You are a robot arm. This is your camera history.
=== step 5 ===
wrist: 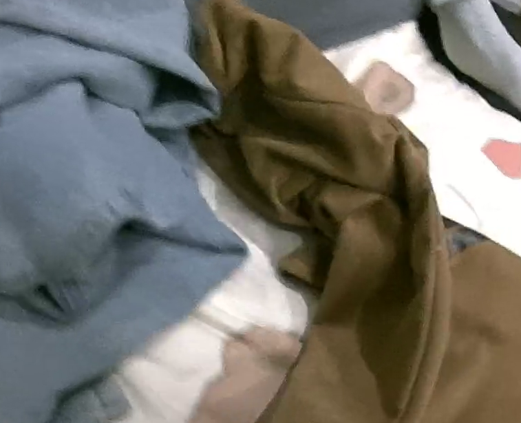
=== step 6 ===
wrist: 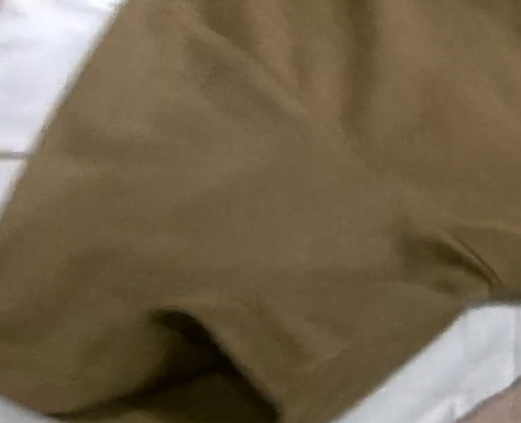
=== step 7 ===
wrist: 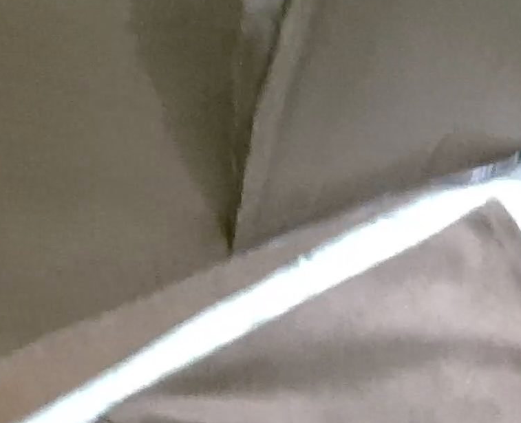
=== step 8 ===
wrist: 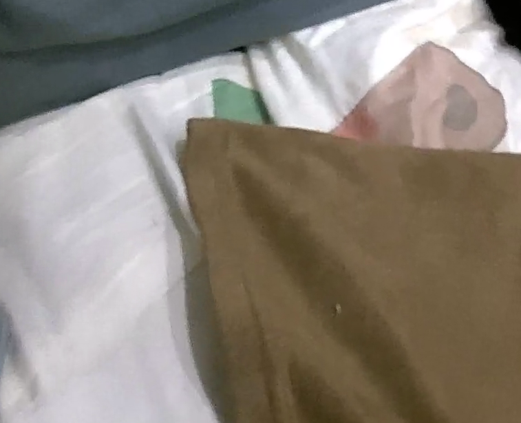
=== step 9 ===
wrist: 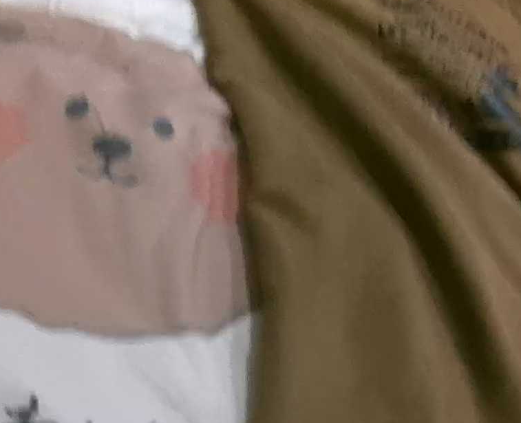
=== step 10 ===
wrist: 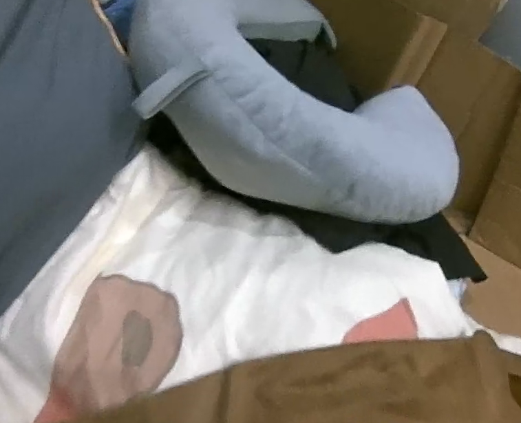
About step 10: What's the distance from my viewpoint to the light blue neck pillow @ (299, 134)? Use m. 0.338
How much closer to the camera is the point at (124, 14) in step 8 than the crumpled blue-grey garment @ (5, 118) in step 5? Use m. 0.071
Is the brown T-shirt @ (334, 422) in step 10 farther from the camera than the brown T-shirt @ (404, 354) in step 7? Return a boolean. true
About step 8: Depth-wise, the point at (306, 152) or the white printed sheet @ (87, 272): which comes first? white printed sheet @ (87, 272)
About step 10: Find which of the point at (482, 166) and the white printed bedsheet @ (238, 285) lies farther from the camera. point at (482, 166)
